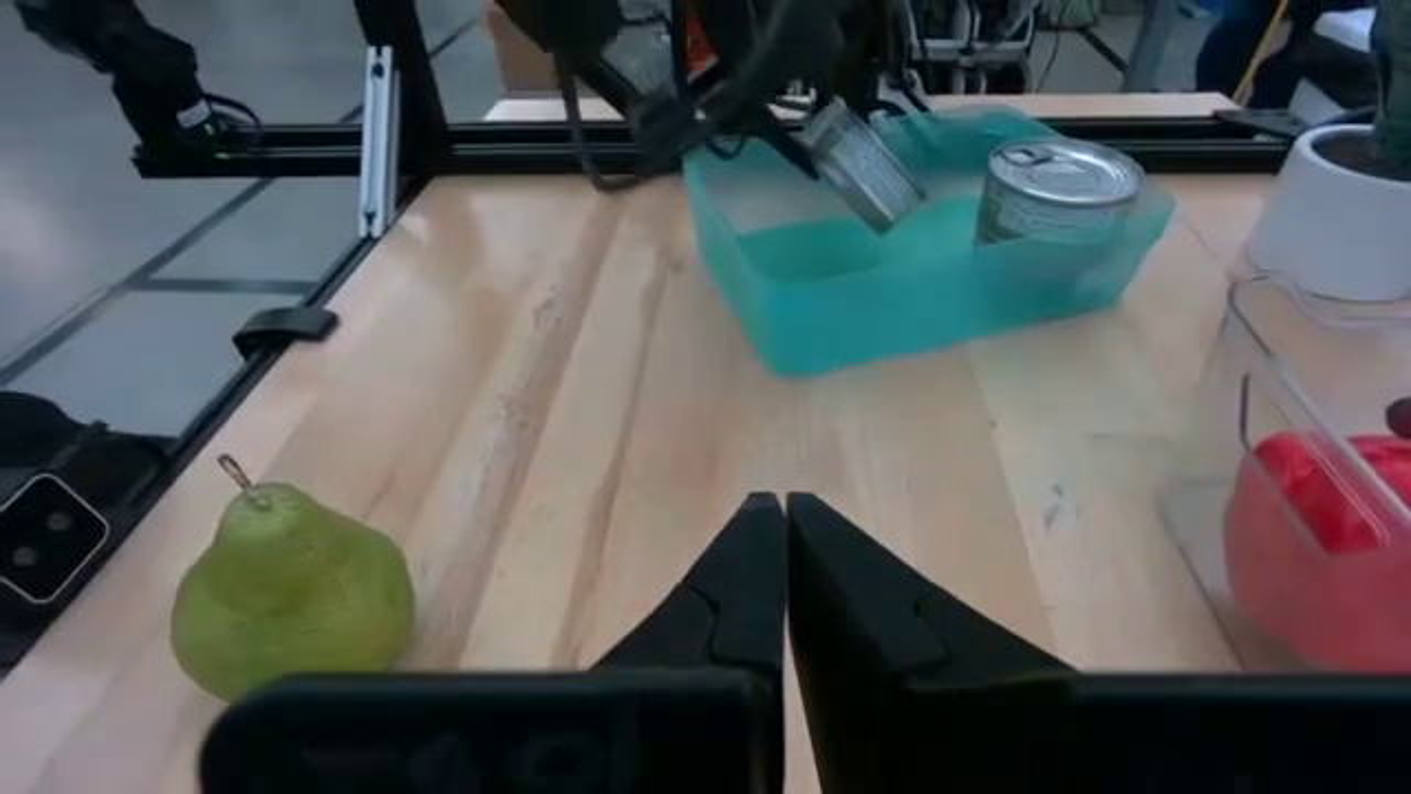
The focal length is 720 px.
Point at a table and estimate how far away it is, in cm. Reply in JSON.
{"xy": [530, 378], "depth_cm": 41.5}
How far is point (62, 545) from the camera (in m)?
0.31
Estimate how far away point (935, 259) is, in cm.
38.0
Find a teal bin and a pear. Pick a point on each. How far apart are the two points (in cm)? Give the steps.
Teal bin: at (927, 279), depth ~ 38.4 cm
Pear: at (292, 594), depth ~ 23.6 cm
Gap in the image plane ~ 28.7 cm
Depth gap = 38.4 - 23.6 = 14.8 cm
Distance = sqrt(gap in the image plane**2 + depth gap**2) = sqrt(28.7**2 + 14.8**2) = 32.3 cm
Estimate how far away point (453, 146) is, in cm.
63.1
